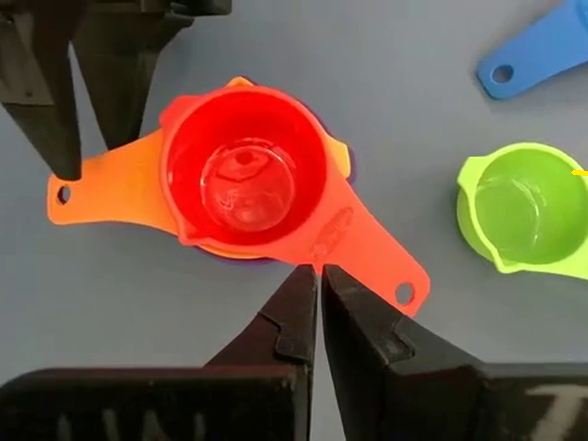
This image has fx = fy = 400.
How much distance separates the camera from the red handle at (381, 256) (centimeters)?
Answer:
approximately 16.4 centimetres
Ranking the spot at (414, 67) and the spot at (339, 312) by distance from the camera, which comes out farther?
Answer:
the spot at (414, 67)
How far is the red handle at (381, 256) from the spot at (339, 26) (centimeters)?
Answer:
approximately 16.7 centimetres
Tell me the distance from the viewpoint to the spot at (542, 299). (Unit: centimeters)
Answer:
approximately 22.9 centimetres
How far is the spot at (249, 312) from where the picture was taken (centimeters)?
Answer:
approximately 23.0 centimetres
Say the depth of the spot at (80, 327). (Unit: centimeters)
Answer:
approximately 23.1 centimetres
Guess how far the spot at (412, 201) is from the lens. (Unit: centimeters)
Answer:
approximately 23.8 centimetres
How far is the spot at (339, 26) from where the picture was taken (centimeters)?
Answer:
approximately 25.5 centimetres
